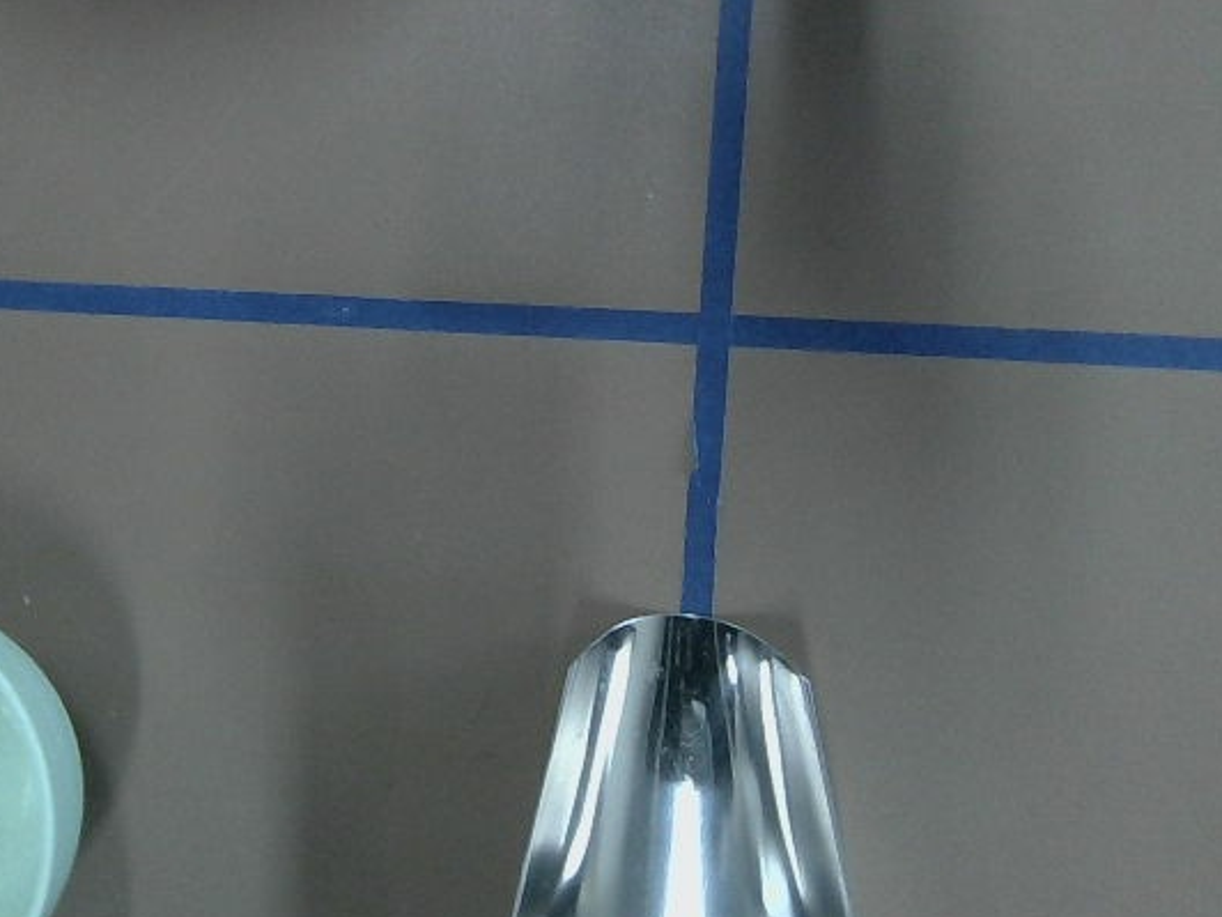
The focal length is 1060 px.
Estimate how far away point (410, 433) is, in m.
0.344
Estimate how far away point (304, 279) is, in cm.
34.9
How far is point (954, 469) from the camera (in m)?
0.326
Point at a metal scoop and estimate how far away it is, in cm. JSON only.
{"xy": [681, 860], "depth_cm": 30.8}
